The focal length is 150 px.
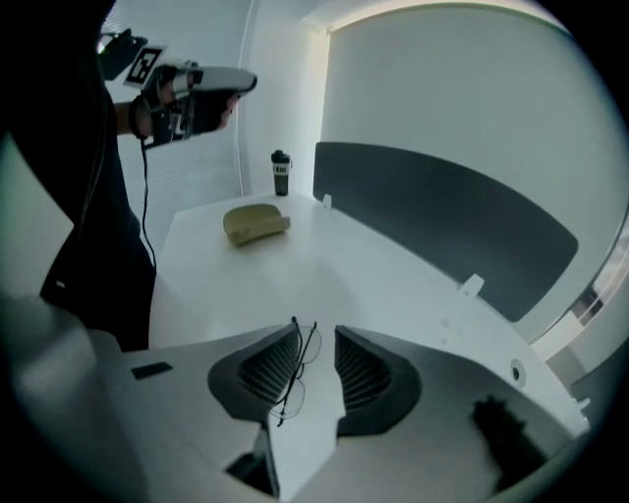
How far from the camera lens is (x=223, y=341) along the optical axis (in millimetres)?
69

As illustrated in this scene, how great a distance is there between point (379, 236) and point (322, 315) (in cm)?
32.2

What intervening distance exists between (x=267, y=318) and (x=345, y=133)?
779mm

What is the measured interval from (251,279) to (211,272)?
9.3 centimetres

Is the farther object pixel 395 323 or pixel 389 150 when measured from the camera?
pixel 389 150

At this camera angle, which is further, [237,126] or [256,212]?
[237,126]

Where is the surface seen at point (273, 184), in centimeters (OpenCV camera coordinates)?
(-22.5, -36.9, 74.8)

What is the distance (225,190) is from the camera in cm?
63.8

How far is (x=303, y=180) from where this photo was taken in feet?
2.68

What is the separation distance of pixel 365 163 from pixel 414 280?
0.35 m

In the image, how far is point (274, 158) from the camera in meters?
0.59

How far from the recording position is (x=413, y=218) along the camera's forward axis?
33.6 centimetres

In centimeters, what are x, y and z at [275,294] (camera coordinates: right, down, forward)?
(-6.9, 7.4, 24.8)

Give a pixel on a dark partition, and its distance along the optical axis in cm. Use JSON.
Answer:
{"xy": [442, 216], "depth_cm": 27.4}

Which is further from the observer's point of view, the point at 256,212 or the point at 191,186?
the point at 191,186

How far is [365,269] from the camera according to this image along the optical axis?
31.5cm

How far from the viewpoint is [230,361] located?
0.05m

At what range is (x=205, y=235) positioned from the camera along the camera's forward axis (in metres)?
0.38

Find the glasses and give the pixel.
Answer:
[295,373]
